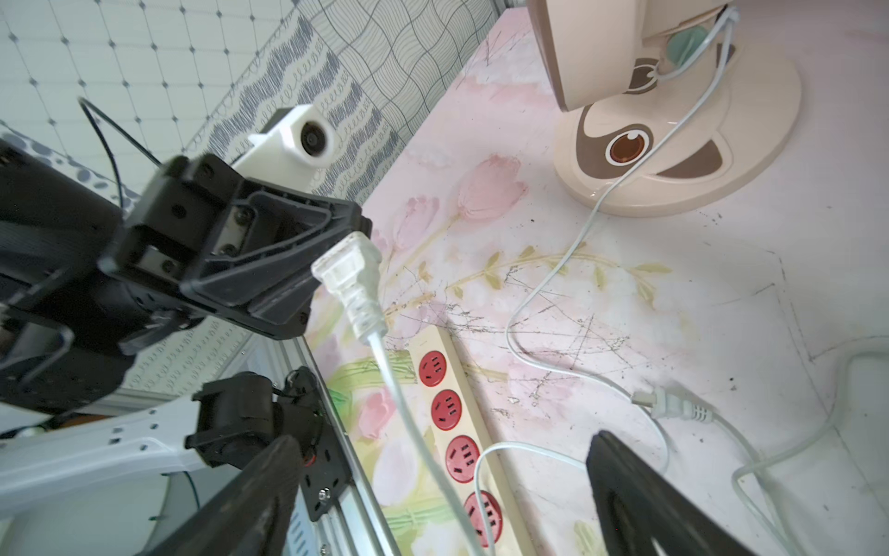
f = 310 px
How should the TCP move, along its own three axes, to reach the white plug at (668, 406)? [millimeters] The TCP reaches the white plug at (668, 406) after a tool-frame translation of 177 millimeters to the right, 108 millimeters down and 112 millimeters forward.
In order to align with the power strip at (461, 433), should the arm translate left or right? The answer is right.
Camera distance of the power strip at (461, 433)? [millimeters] 308 millimeters or so.
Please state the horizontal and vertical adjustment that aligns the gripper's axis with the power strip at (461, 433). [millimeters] The gripper should go 19 millimeters to the right and 183 millimeters down.
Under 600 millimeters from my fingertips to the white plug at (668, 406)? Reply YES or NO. YES
